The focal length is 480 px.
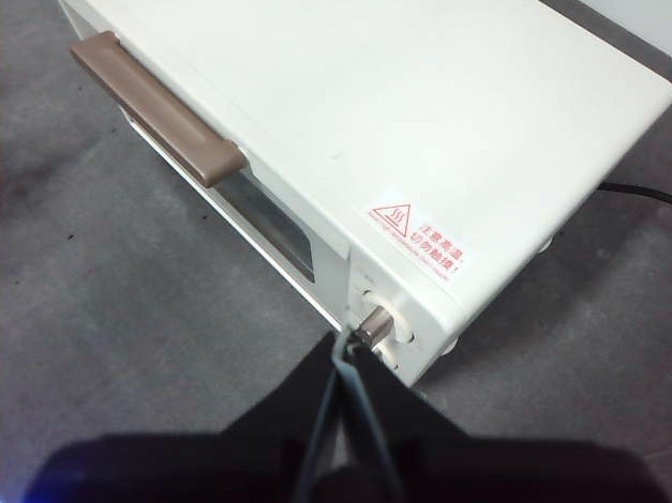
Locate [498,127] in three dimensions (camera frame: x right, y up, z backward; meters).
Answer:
(0.086, 0.065, -0.254)

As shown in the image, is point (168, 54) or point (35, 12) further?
point (35, 12)

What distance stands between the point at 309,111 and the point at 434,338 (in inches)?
5.25

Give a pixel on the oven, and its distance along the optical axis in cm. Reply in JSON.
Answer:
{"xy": [400, 122], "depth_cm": 25.4}

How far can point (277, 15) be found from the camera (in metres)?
0.28

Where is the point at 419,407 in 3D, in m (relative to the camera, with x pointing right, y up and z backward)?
(0.015, -0.029, -0.089)

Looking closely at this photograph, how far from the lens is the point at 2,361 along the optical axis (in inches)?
15.61

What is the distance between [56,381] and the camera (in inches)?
15.38

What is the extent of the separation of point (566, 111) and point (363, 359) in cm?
21.6

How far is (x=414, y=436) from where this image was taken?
0.08m

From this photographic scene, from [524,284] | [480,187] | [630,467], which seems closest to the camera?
[630,467]

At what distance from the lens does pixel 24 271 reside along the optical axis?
0.43 meters

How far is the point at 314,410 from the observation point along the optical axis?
0.282 feet

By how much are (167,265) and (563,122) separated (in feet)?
1.09

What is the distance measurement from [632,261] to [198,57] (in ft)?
1.33

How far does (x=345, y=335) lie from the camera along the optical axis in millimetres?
125

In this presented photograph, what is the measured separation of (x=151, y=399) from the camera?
0.39m

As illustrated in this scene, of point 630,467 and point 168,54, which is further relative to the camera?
point 168,54
